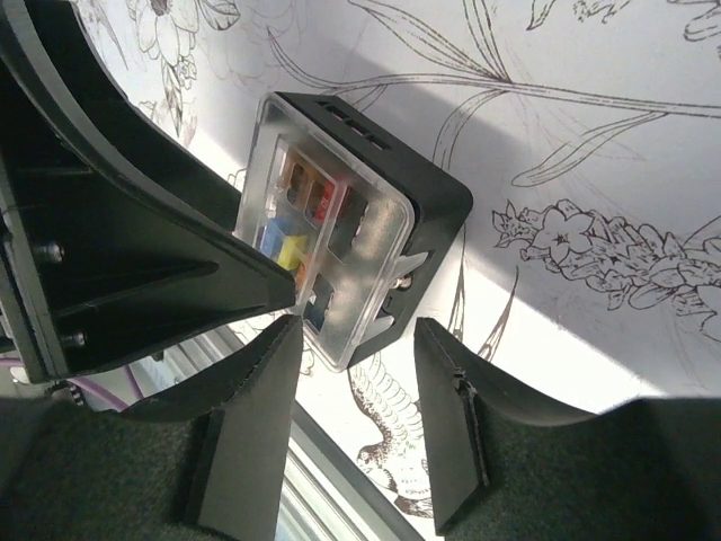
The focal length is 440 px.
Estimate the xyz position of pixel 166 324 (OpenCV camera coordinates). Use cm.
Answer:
(-6.8, 1.8, 15.2)

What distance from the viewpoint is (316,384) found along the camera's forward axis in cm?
26.3

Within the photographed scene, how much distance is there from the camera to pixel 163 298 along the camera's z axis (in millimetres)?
148

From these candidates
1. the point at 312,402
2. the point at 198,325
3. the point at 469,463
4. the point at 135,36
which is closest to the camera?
the point at 469,463

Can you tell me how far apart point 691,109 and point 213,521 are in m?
0.145

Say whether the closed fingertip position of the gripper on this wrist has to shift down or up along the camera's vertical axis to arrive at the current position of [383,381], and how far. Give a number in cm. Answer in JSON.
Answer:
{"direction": "down", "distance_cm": 3.6}

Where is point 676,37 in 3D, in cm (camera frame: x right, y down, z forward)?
(8.1, -6.1, 11.4)

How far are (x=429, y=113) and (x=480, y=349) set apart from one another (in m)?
0.095

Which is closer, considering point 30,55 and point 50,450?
point 50,450

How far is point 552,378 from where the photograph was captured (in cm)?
16.0

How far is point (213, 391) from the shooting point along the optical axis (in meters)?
0.082

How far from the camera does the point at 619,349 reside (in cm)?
14.2

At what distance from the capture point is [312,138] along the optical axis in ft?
0.536

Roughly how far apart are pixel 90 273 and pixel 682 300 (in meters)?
0.176

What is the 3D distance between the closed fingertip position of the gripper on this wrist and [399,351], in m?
0.067

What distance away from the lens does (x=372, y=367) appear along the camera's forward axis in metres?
0.225

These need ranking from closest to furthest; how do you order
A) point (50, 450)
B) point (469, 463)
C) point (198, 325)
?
point (50, 450) → point (469, 463) → point (198, 325)

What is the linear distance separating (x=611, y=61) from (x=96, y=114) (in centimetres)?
19.4

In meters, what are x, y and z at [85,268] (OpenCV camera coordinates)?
(-0.084, -0.001, 0.133)

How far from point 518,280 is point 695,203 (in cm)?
5.7

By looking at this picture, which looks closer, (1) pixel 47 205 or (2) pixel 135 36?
(1) pixel 47 205

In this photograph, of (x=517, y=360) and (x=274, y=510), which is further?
(x=517, y=360)

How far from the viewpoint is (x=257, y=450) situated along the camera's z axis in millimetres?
85

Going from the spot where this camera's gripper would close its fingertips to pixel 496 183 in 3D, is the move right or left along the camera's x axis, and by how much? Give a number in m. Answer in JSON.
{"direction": "right", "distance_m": 0.053}

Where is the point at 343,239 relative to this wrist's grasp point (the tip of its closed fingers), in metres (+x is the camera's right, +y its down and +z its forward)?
(-0.002, -0.030, 0.014)

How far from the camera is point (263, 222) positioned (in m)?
0.195
